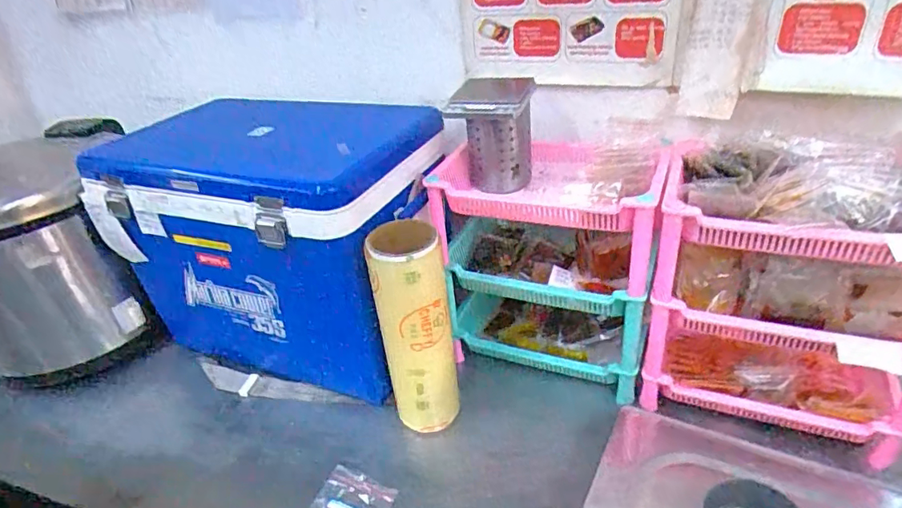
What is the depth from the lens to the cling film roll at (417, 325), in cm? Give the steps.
Opposite edges: (397, 220), (428, 433)
True span across the view ≈ 29.6 cm
Span in pixels = √((428 - 397)² + (433 - 220)²) = 215 px
Focal length ≈ 520 px
Distance = focal length · true span / span in pixels = 520 · 29.6 / 215 = 71.6 cm
